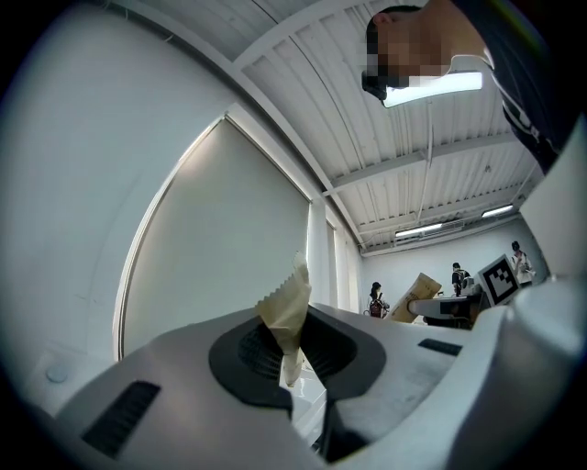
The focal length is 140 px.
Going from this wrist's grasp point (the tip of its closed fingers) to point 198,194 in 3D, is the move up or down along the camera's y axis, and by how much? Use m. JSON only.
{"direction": "up", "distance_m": 0.302}

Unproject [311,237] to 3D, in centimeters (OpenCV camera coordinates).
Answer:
(24.2, 3.1, 186.5)

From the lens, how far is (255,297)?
92.9 centimetres

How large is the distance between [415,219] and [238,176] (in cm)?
356.1

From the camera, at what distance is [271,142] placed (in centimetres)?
127.6

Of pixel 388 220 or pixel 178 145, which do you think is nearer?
pixel 178 145

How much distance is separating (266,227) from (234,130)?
0.968 metres

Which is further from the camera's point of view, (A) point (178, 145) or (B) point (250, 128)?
(B) point (250, 128)

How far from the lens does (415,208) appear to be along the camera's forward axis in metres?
2.534

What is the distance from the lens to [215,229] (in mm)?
796

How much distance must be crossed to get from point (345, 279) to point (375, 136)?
2266 millimetres

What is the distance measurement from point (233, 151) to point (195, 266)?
0.951 metres

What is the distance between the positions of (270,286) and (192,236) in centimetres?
68.8

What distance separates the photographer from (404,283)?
337.0 centimetres

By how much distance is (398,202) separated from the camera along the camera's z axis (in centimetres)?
243.4

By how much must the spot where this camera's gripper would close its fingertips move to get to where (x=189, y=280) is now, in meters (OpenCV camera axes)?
(-0.541, 0.180, 0.487)

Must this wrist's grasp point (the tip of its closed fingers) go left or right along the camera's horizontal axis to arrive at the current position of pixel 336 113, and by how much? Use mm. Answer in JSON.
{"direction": "right", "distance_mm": 460}

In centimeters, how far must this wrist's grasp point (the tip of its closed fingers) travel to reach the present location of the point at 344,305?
251.0

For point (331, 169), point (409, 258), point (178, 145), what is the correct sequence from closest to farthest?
point (178, 145), point (331, 169), point (409, 258)

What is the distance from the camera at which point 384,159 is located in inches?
64.77

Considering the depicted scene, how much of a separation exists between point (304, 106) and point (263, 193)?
1060 mm

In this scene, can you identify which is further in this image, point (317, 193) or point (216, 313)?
point (317, 193)

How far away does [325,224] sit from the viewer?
198.0cm

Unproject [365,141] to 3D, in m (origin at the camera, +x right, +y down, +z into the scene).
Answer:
(0.920, -1.193, 1.465)

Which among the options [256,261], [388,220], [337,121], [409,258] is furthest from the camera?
[409,258]

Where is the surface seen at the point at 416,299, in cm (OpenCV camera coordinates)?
(22.1, 11.6, 18.7)

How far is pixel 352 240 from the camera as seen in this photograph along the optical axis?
3551 mm
